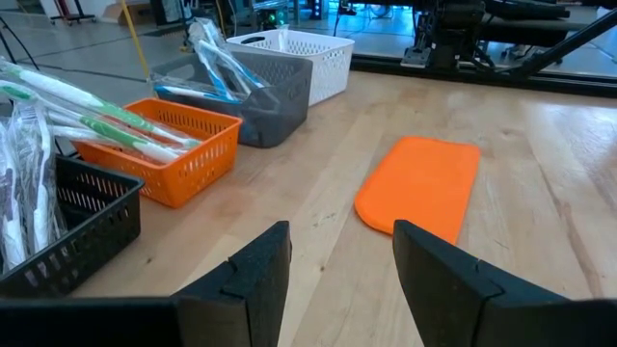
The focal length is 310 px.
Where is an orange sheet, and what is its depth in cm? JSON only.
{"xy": [416, 188], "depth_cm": 32.2}
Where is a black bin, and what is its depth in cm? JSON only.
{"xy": [97, 192], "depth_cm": 26.7}
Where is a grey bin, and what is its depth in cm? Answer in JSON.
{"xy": [273, 110], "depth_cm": 37.0}
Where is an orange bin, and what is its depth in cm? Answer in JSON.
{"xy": [178, 178], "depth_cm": 27.9}
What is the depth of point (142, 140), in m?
0.299
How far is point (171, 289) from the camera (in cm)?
22.4
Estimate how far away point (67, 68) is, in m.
3.469
